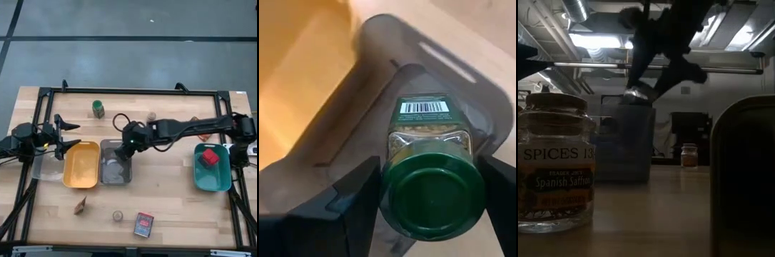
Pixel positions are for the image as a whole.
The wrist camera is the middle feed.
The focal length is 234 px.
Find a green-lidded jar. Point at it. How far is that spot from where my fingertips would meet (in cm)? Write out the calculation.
Where the fingertips would meet: pixel (429, 168), depth ≈ 10.9 cm
Green-lidded jar: pixel (429, 164), depth ≈ 8.8 cm
Forward = object depth − fingertip depth = 8.8 − 10.9 = -2.1 cm
Right of the fingertips ≈ -0.2 cm
Down from the fingertips ≈ -0.5 cm
Distance = √(forward² + right² + down²) = √((-2.1)² + (-0.2)² + (-0.5)²) = 2.2 cm
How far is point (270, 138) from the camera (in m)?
0.296
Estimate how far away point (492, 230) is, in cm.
8.4
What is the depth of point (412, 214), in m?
0.092
